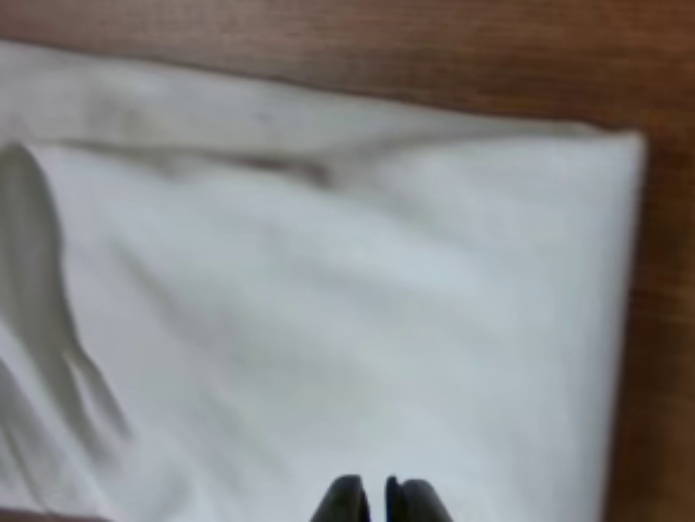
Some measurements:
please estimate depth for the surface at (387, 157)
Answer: Approximately 195 millimeters
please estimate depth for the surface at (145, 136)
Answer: Approximately 229 millimeters
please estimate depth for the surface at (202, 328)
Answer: Approximately 233 millimeters
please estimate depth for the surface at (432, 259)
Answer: Approximately 196 millimeters
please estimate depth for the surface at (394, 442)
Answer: Approximately 217 millimeters
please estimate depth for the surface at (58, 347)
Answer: Approximately 252 millimeters
